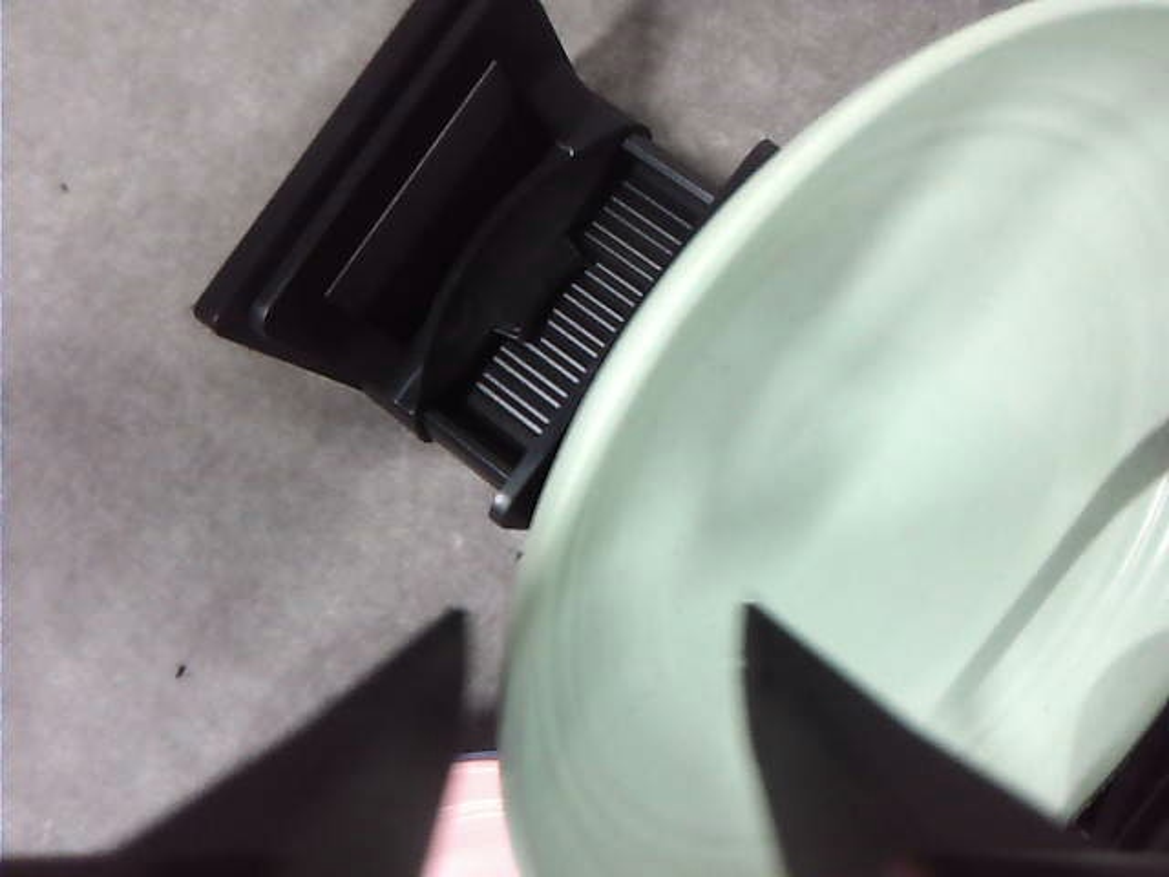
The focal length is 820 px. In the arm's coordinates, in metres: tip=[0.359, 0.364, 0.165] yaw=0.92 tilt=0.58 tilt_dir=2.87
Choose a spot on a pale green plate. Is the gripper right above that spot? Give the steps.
Pale green plate: at (863, 415)
Spot straight below the gripper: (605, 633)
Gap right in the image ≈ 0.041 m
Gap up in the image ≈ 0.037 m
Image right, in the arm's axes = (cos(yaw), sin(yaw)) = (cos(0.92), sin(0.92)) = (0.606, 0.796)
Image up, in the arm's axes = (-sin(yaw), cos(yaw)) = (-0.796, 0.606)
Move = gap right × image right + gap up × image up = 0.041 × (0.606, 0.796) + 0.037 × (-0.796, 0.606) = (-0.005, 0.055) m
Goal = tip + move = (0.359, 0.364) + (-0.005, 0.055) = (0.354, 0.419) m
Distance to move = √((-0.005)² + 0.055²) = 0.055 m
Lined up (within 0.02 m)? 0.055 ≥ 0.02, so no
